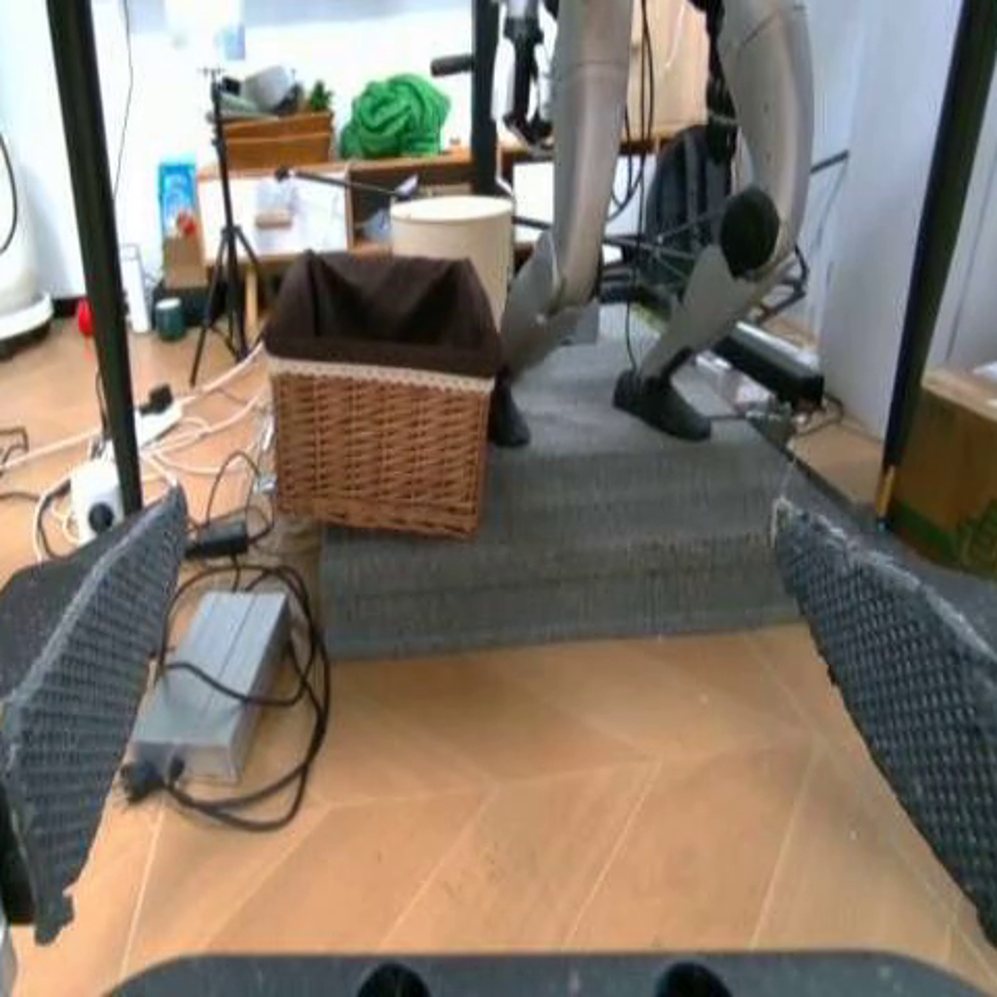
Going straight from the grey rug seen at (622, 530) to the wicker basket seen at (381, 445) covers 0.363 m.
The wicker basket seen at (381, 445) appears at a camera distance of 0.925 m.
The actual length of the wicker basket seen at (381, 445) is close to 0.288 m.
